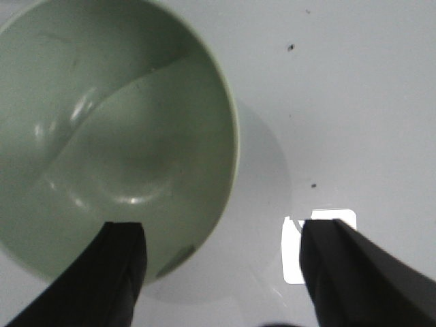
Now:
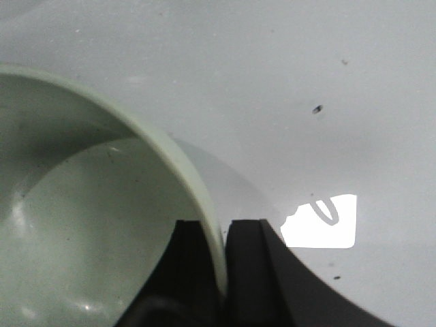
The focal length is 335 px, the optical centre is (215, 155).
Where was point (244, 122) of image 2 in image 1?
[236, 61]
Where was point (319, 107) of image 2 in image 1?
[292, 45]
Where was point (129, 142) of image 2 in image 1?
[150, 78]
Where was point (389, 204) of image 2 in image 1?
[348, 118]
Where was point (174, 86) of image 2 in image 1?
hidden
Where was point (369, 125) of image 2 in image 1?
[328, 59]
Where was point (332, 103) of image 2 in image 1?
[300, 44]
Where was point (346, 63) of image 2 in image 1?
[309, 12]
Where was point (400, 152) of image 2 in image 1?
[352, 77]
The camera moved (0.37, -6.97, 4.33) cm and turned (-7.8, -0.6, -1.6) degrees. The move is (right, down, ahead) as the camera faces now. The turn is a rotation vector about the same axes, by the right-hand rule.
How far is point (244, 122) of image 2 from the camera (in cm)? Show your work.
Same point in image 1: (236, 61)
Lens distortion: small
Corrected for the turn = (236, 61) rotated by (7.8, 0.6, 1.6) degrees = (244, 10)
Disparity in y = 10 − 122 = -112 px
Pixels from centre = 10 − 155 = -145 px
Depth = (focal length × move down − pixels from centre × move ahead) ÷ disparity = (335 × (-6.97) − (-145) × 4.33) ÷ (-112) = (-2334.95 − (-627.85)) ÷ (-112) = -1707.1 ÷ (-112) = 15.2 cm
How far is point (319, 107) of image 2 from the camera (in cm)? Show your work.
Same point in image 1: (292, 45)
Lens distortion: small
Corrected for the turn = (292, 45) rotated by (7.8, 0.6, 1.6) degrees = (304, -6)
Disparity in y = -6 − 107 = -113 px
Pixels from centre = -6 − 155 = -161 px
Depth = (focal length × move down − pixels from centre × move ahead) ÷ disparity = (335 × (-6.97) − (-161) × 4.33) ÷ (-113) = (-2334.95 − (-697.13)) ÷ (-113) = -1637.82 ÷ (-113) = 14.5 cm
